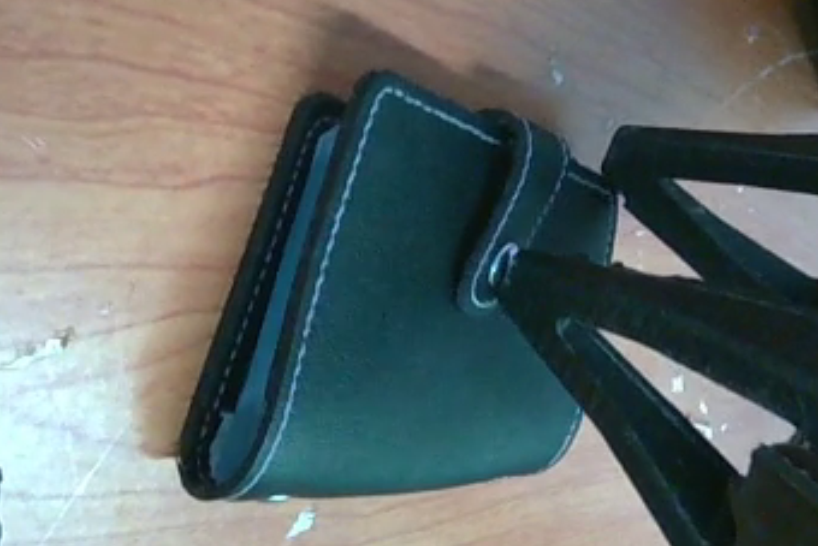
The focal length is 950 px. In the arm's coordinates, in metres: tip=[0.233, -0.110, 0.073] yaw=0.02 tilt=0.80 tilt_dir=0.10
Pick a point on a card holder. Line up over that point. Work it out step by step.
Card holder: at (366, 371)
Where the gripper would land: (44, 286)
Offset right in the picture ≈ 0.049 m
Offset up in the picture ≈ -0.030 m
Picture right, in the arm's axes = (cos(yaw), sin(yaw)) = (cos(0.02), sin(0.02)) = (1.000, 0.020)
Picture up, in the arm's axes = (-sin(yaw), cos(yaw)) = (-0.020, 1.000)
Move = offset right · picture right + offset up · picture up = 0.049 · (1.000, 0.020) + (-0.030) · (-0.020, 1.000) = (0.050, -0.029) m
Target = tip + move = (0.233, -0.110) + (0.050, -0.029) = (0.283, -0.139) m
Length of the move = √(0.050² + (-0.029)²) = 0.058 m
Lined up before the move (within 0.02 m)? 0.058 ≥ 0.02, so no
